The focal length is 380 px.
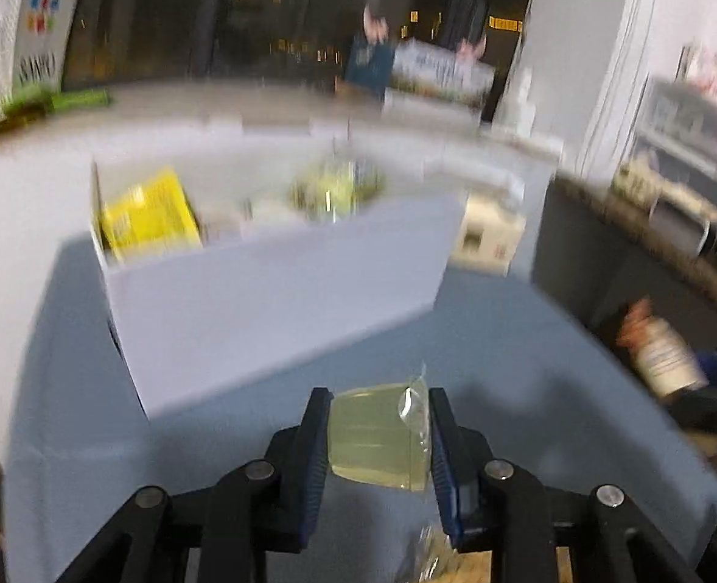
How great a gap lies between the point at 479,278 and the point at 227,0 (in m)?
0.870

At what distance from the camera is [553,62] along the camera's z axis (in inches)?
26.58

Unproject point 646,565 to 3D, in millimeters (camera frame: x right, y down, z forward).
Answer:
(54, 52, 40)

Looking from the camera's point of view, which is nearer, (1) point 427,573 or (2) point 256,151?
(1) point 427,573

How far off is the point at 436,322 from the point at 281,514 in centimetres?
30.8

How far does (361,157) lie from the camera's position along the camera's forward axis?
404 mm

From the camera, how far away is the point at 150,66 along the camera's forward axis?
2.275 feet

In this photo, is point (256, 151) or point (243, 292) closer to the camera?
point (243, 292)

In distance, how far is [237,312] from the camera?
0.219m

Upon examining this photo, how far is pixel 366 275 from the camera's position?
0.919 feet

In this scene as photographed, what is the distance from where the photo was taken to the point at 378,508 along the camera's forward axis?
0.199 meters

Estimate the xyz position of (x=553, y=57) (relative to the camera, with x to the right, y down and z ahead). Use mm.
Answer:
(449, -559, 669)

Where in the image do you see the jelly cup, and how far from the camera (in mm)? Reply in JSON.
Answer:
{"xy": [377, 447], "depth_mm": 107}

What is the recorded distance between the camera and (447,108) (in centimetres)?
82.4

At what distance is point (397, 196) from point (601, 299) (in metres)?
1.148

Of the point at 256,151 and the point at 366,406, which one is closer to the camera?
the point at 366,406

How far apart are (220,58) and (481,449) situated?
39.23 inches

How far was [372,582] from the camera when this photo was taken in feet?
0.520
